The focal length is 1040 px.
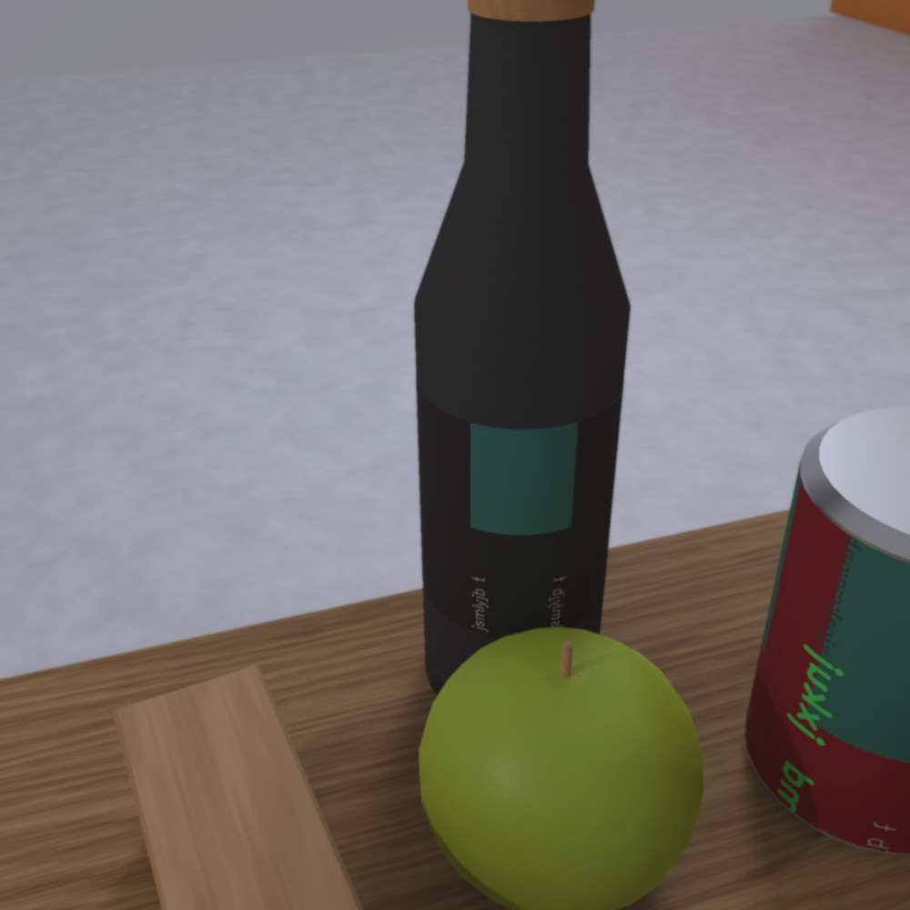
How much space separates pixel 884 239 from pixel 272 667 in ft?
8.368

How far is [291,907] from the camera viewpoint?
8.93 inches

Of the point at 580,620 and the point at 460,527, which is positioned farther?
the point at 580,620

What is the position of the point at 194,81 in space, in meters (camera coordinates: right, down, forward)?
(-0.990, -1.419, 3.941)

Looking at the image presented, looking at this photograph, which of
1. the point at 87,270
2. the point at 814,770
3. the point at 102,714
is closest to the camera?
the point at 814,770

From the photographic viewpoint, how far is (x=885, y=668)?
0.856 feet

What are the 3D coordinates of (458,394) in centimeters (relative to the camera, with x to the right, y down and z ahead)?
(0.1, -1.6, 27.6)

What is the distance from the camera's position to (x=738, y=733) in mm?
336

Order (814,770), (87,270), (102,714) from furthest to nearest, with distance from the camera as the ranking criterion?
(87,270), (102,714), (814,770)

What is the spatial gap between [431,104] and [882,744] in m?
3.624

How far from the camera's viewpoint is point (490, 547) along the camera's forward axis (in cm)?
29.9

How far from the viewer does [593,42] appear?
4458 millimetres

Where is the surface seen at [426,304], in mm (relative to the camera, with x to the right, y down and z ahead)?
(-8, -40, 276)

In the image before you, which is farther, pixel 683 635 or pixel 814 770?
pixel 683 635

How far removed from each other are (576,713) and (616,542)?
133.5cm

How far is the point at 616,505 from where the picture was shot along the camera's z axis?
164.8 centimetres

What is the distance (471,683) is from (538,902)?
0.055 meters

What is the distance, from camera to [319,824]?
9.64 inches

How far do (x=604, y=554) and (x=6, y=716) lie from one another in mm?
205

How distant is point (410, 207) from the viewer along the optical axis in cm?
278.6

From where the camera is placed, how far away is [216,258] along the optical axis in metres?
2.498

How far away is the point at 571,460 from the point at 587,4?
0.115 meters
